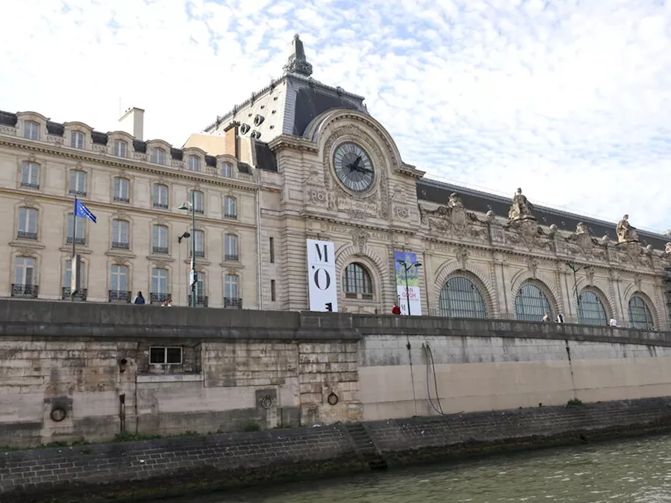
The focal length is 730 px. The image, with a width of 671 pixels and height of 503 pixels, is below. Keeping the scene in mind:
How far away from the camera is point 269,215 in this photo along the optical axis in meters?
44.1

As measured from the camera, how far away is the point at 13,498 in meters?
19.0

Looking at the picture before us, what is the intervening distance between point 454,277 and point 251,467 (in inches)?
1350

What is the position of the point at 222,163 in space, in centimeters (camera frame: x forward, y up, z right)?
(4341, 519, -659)

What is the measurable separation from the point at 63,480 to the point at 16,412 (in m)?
2.82

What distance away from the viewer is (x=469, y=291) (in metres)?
55.5

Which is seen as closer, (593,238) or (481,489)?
(481,489)

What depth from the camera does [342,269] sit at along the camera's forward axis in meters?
46.0

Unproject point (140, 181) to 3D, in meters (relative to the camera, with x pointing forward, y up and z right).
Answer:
(40.11, 3.76, -10.47)

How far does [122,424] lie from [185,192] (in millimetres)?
20554

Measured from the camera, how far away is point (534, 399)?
33.5 meters

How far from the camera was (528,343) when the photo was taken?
34.4m

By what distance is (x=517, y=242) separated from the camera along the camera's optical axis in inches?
2337

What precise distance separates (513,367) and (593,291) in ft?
118

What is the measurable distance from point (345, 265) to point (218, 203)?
29.9 feet

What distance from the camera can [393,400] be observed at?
2895 centimetres

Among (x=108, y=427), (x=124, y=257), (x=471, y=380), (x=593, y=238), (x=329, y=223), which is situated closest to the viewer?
(x=108, y=427)

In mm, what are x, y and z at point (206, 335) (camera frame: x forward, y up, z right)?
(24983, -2832, -4341)

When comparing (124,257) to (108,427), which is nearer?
(108,427)

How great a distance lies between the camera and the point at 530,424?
30793 mm

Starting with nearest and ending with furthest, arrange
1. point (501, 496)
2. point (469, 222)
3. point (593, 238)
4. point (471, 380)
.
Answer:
point (501, 496)
point (471, 380)
point (469, 222)
point (593, 238)

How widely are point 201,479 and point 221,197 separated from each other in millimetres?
23248
